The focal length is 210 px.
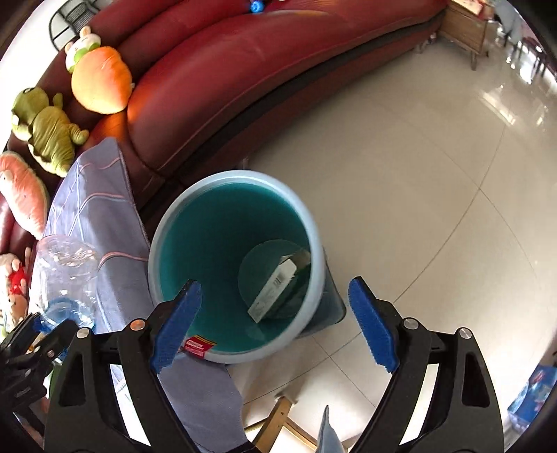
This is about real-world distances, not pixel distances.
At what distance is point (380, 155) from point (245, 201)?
0.589 meters

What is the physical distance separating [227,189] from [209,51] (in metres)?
0.478

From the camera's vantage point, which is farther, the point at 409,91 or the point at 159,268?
the point at 409,91

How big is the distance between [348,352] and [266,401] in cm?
32.8

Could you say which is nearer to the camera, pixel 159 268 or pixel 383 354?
pixel 383 354

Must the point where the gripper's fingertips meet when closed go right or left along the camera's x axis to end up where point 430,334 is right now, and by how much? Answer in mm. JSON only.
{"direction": "right", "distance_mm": 60}

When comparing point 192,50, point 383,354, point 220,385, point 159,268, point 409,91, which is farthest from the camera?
point 409,91

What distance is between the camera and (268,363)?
57.8 cm

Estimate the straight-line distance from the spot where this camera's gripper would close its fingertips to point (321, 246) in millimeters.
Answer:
90

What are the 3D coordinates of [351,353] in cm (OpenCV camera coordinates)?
(22.5, 37.9, 52.2)

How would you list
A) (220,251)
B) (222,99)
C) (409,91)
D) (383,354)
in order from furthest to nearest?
1. (409,91)
2. (222,99)
3. (220,251)
4. (383,354)

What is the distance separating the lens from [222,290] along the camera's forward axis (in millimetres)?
394

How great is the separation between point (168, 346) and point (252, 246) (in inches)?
15.51

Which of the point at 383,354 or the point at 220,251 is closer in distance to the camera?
the point at 383,354

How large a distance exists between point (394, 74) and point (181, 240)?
114.9cm

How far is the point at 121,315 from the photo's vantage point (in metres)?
0.181

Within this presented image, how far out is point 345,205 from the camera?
65.5 centimetres

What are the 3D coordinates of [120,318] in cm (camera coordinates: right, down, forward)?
(-17.7, 10.7, 18.0)

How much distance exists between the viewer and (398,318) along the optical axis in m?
0.073

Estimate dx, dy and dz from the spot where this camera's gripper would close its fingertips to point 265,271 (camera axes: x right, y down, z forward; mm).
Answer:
(-24, 65, 322)

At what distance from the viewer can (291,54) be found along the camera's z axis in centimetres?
41.9

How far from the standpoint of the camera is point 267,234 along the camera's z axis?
0.433m

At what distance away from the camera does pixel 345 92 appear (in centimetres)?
77.5

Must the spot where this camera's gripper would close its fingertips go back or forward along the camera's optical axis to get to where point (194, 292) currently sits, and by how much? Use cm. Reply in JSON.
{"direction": "back", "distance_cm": 2.7}

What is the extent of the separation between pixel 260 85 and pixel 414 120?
64.2 cm

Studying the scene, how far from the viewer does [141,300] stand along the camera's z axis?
0.212 meters

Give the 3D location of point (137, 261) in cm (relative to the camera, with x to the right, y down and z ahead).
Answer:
(-19.8, 5.3, 25.7)
